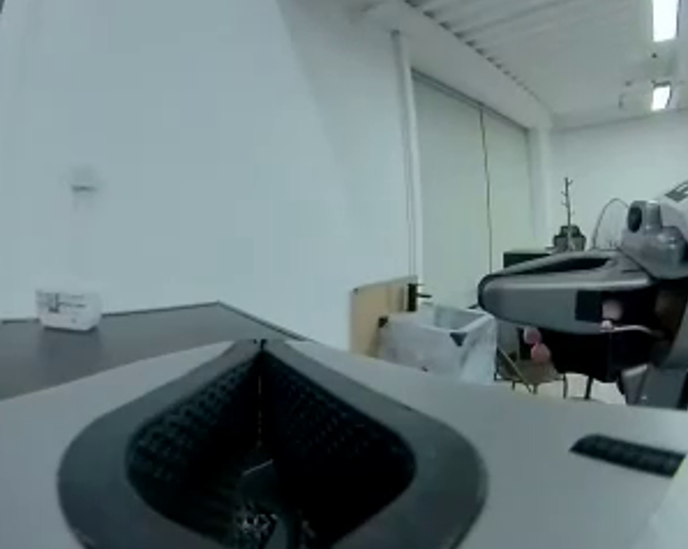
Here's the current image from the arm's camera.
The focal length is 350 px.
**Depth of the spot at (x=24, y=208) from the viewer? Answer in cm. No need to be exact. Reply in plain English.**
The z-distance from the camera to the spot at (x=24, y=208) is 85 cm.

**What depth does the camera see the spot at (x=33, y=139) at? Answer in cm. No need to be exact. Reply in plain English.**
The camera is separated from the spot at (x=33, y=139) by 81 cm.

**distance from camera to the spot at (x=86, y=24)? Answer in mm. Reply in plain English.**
Seen from the camera, the spot at (x=86, y=24) lies at a depth of 826 mm.

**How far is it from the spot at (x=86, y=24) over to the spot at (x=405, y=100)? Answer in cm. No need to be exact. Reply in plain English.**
The distance of the spot at (x=86, y=24) from the spot at (x=405, y=100) is about 206 cm.

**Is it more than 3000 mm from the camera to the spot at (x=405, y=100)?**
no

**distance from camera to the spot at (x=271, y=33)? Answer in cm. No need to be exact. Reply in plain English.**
In this image, the depth of the spot at (x=271, y=33) is roughly 143 cm.

